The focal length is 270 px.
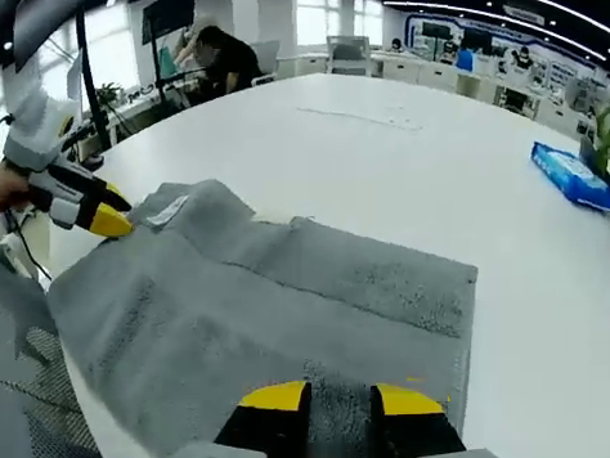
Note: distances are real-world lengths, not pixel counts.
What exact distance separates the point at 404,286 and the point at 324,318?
53 mm

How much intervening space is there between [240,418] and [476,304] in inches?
6.58

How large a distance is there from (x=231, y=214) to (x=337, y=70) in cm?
285.2

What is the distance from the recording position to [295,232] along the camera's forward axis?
0.664 feet

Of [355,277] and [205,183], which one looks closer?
[355,277]

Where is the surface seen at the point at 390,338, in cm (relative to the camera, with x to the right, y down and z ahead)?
(4.5, 5.9, 13.2)

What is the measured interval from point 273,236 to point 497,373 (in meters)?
0.18

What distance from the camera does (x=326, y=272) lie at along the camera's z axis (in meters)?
0.17

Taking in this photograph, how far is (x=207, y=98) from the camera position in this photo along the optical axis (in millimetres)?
2000

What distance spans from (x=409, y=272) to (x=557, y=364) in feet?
0.43

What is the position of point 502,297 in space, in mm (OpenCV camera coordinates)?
(145, 48, 157)

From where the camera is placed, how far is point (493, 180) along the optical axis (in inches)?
11.45

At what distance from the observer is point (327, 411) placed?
0.346 feet

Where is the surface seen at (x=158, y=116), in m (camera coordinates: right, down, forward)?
(-1.169, -0.908, 1.801)

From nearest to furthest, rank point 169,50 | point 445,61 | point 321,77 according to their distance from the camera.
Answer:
point 321,77 < point 169,50 < point 445,61

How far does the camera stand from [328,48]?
2375 mm

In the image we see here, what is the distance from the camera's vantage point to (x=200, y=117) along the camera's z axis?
67.1cm

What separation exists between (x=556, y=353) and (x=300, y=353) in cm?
17.7

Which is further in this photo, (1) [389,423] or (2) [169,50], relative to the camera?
(2) [169,50]

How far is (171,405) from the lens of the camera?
113mm

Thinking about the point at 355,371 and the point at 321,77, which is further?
the point at 321,77

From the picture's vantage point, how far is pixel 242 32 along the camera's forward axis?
10.596 feet

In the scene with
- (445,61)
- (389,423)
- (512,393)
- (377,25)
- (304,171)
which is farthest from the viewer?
(377,25)
